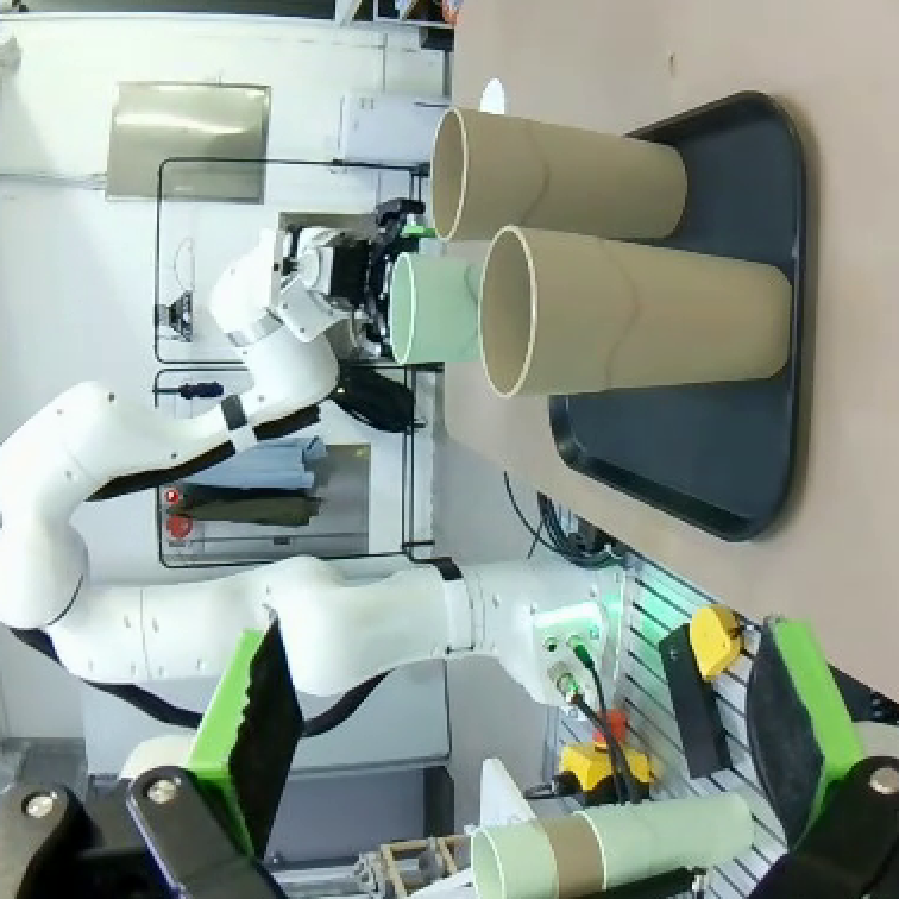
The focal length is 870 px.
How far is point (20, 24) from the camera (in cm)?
353.1
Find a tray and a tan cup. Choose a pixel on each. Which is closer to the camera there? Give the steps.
Tray: pixel (705, 453), depth ≈ 54.5 cm
Tan cup: pixel (583, 315), depth ≈ 39.8 cm
Depths: 39.8 < 54.5
Closer: tan cup
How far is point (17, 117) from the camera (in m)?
3.590
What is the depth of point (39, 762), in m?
3.838
